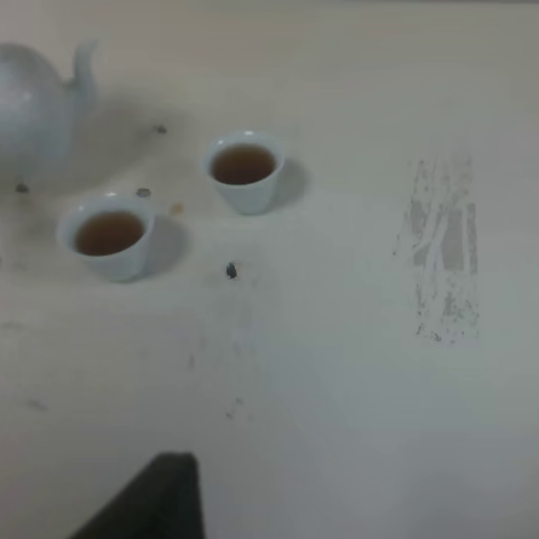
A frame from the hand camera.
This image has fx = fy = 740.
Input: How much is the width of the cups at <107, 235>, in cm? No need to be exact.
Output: 5cm
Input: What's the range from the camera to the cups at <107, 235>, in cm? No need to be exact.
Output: 47cm
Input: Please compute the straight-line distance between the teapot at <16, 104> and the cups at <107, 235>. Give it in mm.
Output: 93mm
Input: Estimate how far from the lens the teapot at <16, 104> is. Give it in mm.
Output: 424mm
